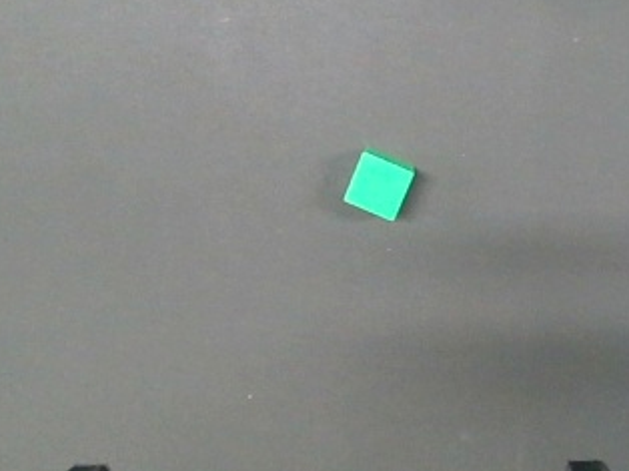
the point at 11,151 ↔ the point at 493,313 distance (mm) ... 355
the point at 627,357 observed depth (mm) ... 535
distance from camera to the point at 493,313 (mm) ... 541
